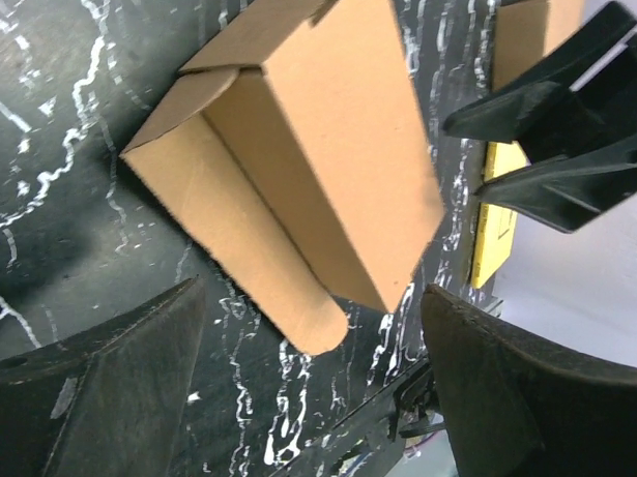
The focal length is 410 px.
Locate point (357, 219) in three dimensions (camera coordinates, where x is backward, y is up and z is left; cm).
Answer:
(-21.0, 1.0, -2.0)

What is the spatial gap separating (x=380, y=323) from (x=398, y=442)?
0.20 m

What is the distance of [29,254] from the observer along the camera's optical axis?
0.470 feet

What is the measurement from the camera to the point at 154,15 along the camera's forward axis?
16.0cm

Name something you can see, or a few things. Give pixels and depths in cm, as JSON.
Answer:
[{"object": "box", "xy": [343, 144], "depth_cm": 18.7}]

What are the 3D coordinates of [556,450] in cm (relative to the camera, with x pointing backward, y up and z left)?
(-6.6, -3.5, -3.9)

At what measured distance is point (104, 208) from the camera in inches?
6.33

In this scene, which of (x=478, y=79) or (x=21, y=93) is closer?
(x=21, y=93)

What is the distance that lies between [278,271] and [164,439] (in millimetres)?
133

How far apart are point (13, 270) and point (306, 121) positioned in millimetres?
120

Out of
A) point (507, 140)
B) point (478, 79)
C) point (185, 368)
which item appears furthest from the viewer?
point (478, 79)

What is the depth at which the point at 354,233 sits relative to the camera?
0.689 feet

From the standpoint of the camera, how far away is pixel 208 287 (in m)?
0.21

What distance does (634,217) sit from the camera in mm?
602

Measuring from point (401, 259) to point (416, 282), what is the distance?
0.584 feet

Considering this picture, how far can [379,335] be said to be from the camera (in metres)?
0.38

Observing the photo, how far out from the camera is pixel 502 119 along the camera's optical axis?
27.6cm

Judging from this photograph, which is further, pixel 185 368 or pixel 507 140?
pixel 507 140
